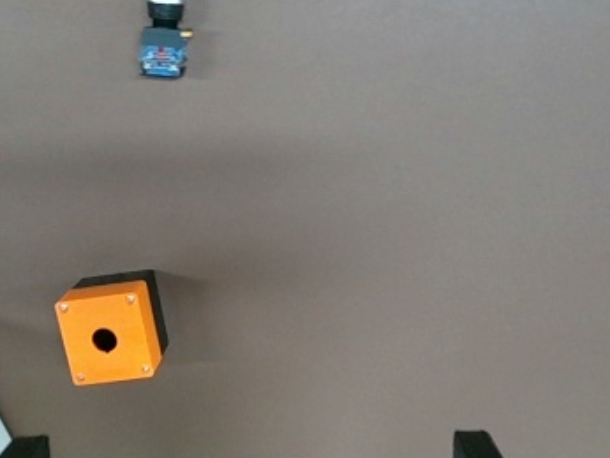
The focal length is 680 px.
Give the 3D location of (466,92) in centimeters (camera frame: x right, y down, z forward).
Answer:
(13.9, -11.8, 58.2)

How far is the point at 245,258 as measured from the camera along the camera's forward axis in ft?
2.059

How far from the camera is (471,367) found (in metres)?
0.652

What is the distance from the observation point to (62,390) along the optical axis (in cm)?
66.9

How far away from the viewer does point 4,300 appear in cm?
64.4

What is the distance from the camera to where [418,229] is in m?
0.617

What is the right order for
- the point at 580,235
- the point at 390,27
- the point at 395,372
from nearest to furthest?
the point at 390,27, the point at 580,235, the point at 395,372

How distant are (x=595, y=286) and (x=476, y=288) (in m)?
0.108

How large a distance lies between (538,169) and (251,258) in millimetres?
268

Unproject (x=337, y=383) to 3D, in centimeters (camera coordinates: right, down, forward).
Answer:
(3.1, 14.7, 66.0)

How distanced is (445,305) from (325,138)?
0.191 metres

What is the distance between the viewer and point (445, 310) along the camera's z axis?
63.7 centimetres

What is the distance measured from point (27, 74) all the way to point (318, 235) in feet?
0.960

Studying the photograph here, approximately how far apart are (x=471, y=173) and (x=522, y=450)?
0.282 m

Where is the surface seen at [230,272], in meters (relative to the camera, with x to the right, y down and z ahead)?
(-0.069, 0.039, 0.632)

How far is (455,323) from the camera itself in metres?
0.640

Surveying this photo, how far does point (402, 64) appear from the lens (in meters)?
0.577

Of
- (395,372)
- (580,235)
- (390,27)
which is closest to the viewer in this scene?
(390,27)

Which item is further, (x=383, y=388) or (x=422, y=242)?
(x=383, y=388)

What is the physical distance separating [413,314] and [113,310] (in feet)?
0.883

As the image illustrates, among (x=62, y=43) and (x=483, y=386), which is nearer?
(x=62, y=43)

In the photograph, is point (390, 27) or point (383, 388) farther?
point (383, 388)

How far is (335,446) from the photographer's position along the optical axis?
67.9cm
